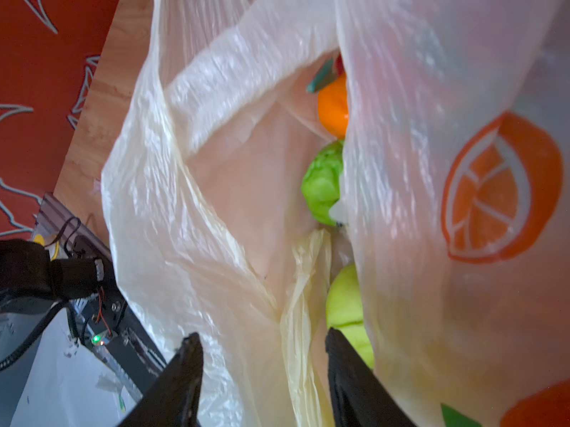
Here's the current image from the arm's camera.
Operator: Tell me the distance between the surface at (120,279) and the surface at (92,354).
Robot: A straight line from the surface at (120,279) to the surface at (92,354) would be 36.7 centimetres long.
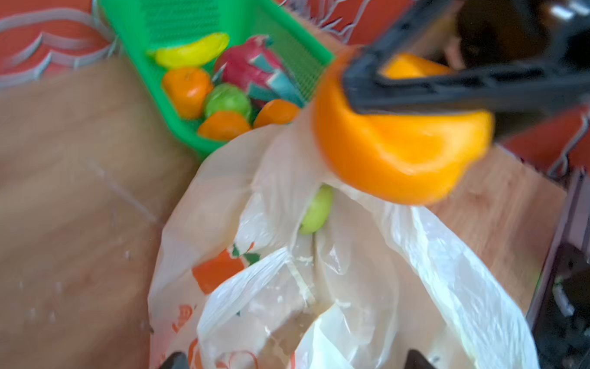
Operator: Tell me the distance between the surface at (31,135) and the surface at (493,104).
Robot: A straight line from the surface at (31,135) to the surface at (493,104) would be 50.5 centimetres long.
